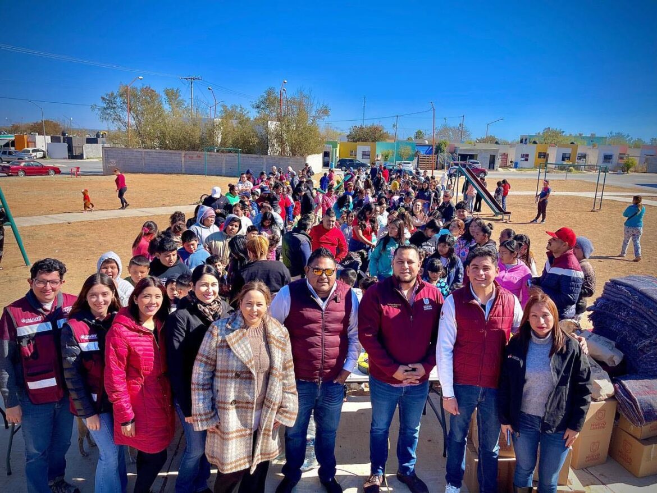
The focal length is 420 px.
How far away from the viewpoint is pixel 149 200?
1995cm

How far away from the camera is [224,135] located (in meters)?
40.7

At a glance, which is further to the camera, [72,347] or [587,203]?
[587,203]

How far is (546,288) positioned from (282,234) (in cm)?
525

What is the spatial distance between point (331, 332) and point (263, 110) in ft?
137

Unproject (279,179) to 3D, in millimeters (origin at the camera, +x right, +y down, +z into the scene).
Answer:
(-2032, -2752, 17203)

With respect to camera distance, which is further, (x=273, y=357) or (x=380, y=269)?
(x=380, y=269)

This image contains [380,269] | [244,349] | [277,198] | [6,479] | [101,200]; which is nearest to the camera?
[244,349]

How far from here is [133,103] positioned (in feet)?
141

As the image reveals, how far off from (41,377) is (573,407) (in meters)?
3.49

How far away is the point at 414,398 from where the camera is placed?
3.08 m

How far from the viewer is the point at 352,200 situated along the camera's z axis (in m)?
11.4

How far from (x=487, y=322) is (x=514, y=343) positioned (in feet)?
0.68

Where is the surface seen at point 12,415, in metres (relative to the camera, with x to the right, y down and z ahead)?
(-2.05, 1.09, 2.70)

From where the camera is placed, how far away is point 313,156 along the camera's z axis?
39781mm

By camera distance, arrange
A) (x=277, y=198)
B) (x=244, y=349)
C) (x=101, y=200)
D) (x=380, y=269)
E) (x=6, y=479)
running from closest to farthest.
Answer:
(x=244, y=349), (x=6, y=479), (x=380, y=269), (x=277, y=198), (x=101, y=200)

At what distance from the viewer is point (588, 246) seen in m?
4.60

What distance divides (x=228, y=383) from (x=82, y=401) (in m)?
0.98

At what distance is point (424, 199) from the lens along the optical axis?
13148mm

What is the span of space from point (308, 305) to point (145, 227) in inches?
132

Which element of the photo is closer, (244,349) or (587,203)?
(244,349)

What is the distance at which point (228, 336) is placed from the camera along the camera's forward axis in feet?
8.36

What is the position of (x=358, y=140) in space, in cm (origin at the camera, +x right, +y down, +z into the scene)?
(497, -1753, 6888)
